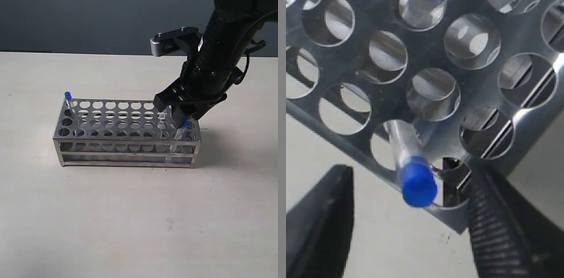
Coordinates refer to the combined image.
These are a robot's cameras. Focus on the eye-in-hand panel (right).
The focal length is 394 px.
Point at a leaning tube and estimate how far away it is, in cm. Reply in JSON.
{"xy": [409, 153], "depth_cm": 13.7}
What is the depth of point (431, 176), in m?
0.125
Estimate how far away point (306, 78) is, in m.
0.196
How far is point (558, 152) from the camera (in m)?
0.241
